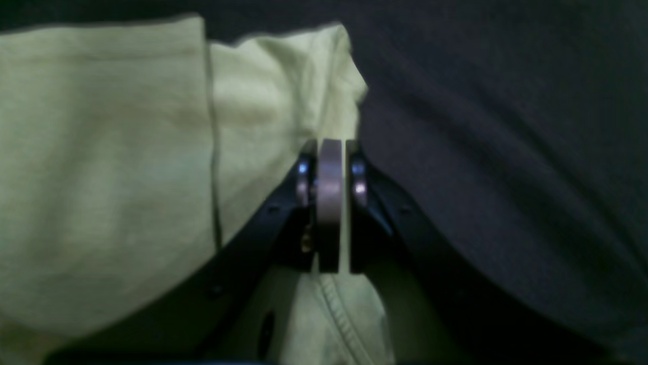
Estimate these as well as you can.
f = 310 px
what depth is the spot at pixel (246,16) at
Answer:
I'd estimate 0.158 m.
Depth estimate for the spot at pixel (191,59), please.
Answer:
It's roughly 0.149 m from the lens.
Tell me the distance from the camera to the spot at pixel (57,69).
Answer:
0.147 m.
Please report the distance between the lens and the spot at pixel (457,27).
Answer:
About 0.169 m.
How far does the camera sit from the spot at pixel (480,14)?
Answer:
The depth is 0.170 m.
